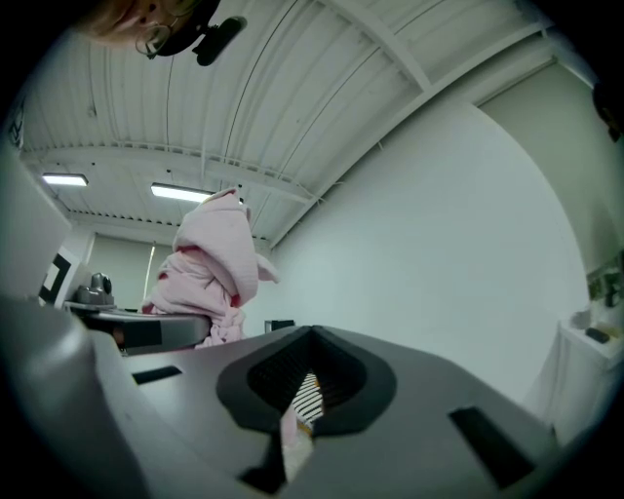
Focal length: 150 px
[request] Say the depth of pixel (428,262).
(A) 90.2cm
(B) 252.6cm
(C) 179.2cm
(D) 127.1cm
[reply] A
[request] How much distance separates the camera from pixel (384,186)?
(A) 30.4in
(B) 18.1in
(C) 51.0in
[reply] C
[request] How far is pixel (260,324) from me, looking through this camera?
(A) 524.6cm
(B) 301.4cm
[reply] B
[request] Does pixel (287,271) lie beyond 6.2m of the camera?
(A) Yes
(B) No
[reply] B
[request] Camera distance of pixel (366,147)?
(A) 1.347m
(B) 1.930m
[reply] A
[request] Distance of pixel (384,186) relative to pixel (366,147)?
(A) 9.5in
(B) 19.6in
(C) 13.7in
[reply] B
